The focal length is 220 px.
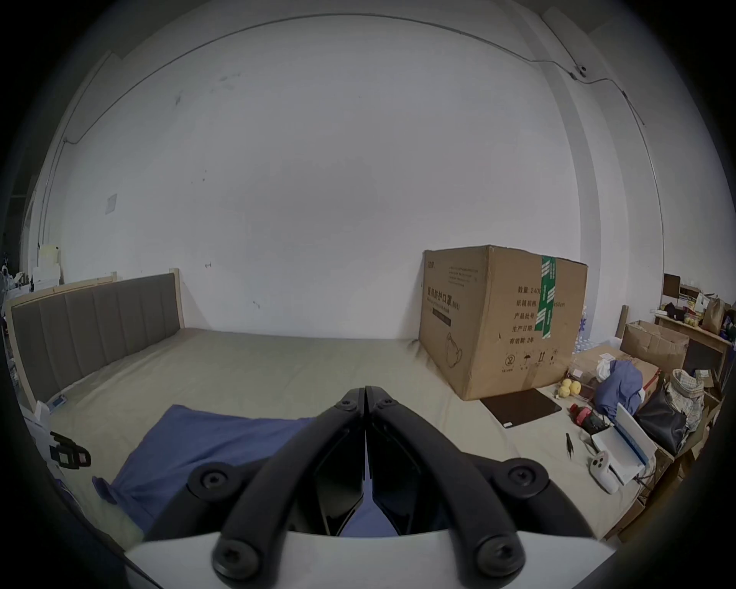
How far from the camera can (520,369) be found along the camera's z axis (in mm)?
608

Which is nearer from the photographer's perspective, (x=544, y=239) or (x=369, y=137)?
(x=369, y=137)

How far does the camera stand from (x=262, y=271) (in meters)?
1.097

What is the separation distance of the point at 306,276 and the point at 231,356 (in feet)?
1.809

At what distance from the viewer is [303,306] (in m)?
1.139

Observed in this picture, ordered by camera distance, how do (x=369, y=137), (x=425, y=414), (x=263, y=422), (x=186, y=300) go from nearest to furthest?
1. (x=263, y=422)
2. (x=425, y=414)
3. (x=369, y=137)
4. (x=186, y=300)

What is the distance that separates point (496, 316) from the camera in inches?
22.47

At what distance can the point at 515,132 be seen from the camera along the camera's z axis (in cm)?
99.1

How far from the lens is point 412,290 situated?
1.160m

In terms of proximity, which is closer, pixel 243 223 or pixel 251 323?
pixel 243 223

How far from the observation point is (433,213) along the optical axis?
1.091 metres

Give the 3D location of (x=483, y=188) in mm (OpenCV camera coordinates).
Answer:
(675, -625, 1069)

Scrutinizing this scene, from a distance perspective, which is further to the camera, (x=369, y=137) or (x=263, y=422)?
(x=369, y=137)

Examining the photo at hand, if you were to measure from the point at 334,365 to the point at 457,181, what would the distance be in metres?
1.147

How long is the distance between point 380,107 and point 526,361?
57.26 inches

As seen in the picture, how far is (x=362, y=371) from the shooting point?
32.16 inches

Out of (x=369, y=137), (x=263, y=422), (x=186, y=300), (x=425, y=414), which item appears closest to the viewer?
(x=263, y=422)

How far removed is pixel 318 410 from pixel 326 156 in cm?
117.3

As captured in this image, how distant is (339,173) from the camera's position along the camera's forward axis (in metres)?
1.033

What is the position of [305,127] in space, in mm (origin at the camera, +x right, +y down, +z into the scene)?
(-356, -958, 969)

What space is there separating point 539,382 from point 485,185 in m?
1.081

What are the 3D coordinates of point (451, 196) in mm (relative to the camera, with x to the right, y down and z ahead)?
(464, -548, 1076)

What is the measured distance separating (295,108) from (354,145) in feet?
1.546
